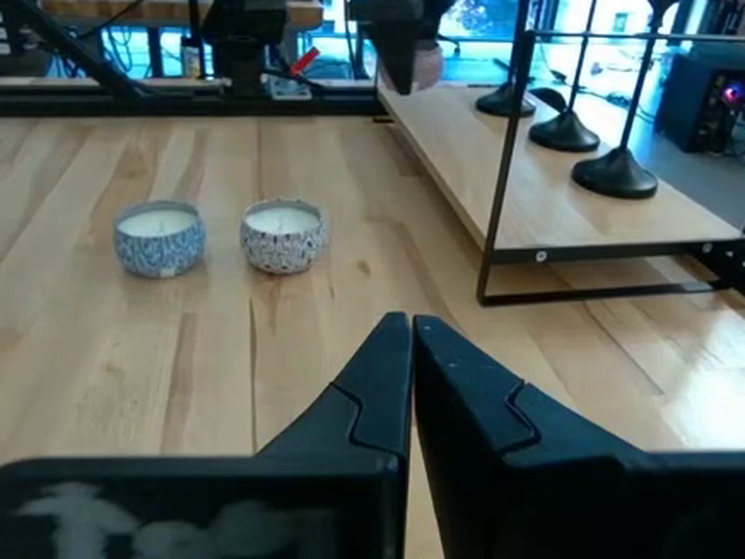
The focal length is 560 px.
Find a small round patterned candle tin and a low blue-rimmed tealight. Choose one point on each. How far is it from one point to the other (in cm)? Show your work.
Small round patterned candle tin: at (282, 228), depth ≈ 40.7 cm
Low blue-rimmed tealight: at (158, 226), depth ≈ 40.0 cm
Gap across the image ≈ 8.9 cm
Depth gap = 40.7 - 40.0 = 0.7 cm
Distance = √(gap across the image² + depth gap²) = √(8.9² + 0.7²) = 8.9 cm
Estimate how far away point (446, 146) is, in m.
0.527
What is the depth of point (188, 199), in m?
0.504
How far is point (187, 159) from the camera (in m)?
0.586
